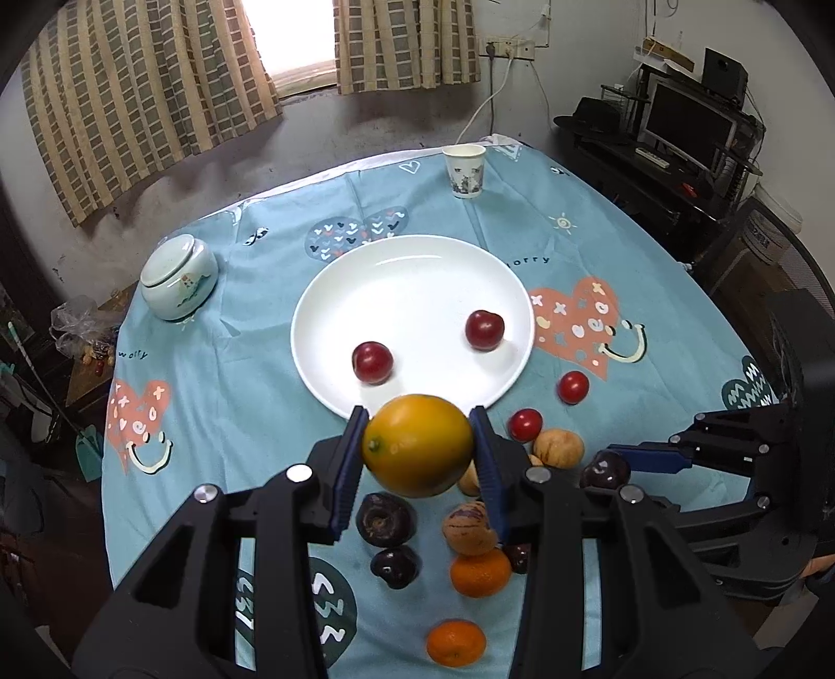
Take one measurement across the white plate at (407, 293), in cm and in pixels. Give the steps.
Real size ~ 25.5 cm
Edges: (290, 330), (533, 320)
Apparent size = sqrt((533 - 290)**2 + (330 - 320)**2) = 243 px
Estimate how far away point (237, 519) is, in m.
0.06
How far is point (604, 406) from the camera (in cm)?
28.5
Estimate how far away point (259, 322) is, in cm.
37.4
